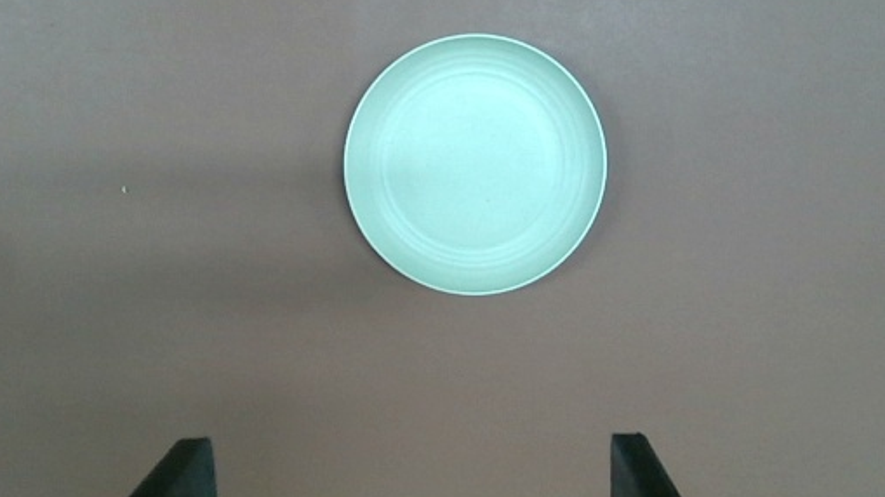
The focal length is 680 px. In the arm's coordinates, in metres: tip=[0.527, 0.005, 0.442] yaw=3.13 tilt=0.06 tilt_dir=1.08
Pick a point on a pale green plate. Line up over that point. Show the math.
Pale green plate: at (475, 143)
Going straight down, the gripper lands at: (453, 188)
Error right in the picture ≈ 0.019 m
Error up in the picture ≈ 0.040 m
Picture right, in the arm's axes = (cos(yaw), sin(yaw)) = (cos(3.13), sin(3.13)) = (-1.000, 0.012)
Picture up, in the arm's axes = (-sin(yaw), cos(yaw)) = (-0.012, -1.000)
Move = error right × picture right + error up × picture up = 0.019 × (-1.000, 0.012) + 0.040 × (-0.012, -1.000) = (-0.019, -0.040) m
New position = tip + move = (0.527, 0.005) + (-0.019, -0.040) = (0.508, -0.035) m
Distance to move = √((-0.019)² + (-0.040)²) = 0.044 m
Lined up already (within 0.02 m)? 0.044 ≥ 0.02, so no
